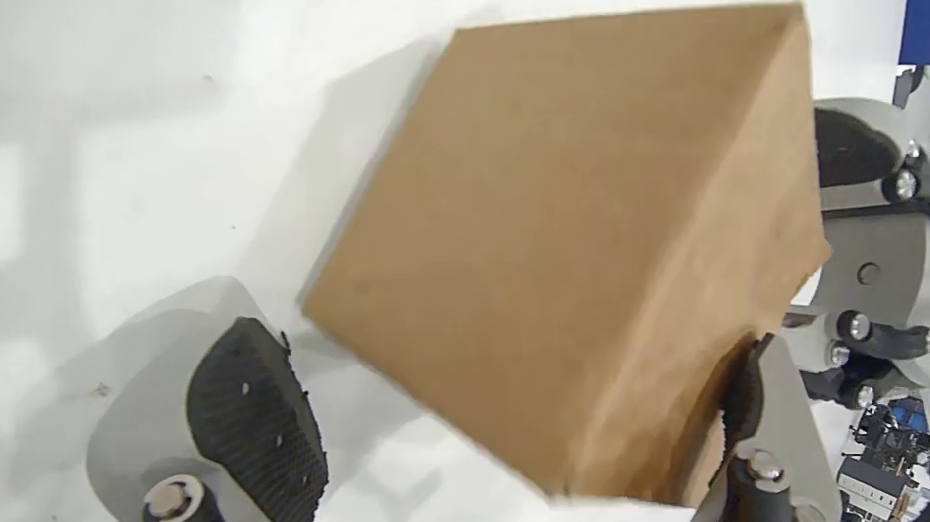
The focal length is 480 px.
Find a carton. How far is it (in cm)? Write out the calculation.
Location: (576, 250)
Edges: (474, 442), (706, 7)
Apparent size = sqrt((706 - 474)^2 + (442 - 7)^2) = 493 px
True size: about 8.7 cm
Depth = focal length * true size / apparent size = 480 * 8.7 / 493 = 8.5 cm
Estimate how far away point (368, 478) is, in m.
0.15
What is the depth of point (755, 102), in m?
0.07
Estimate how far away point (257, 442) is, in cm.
8.9
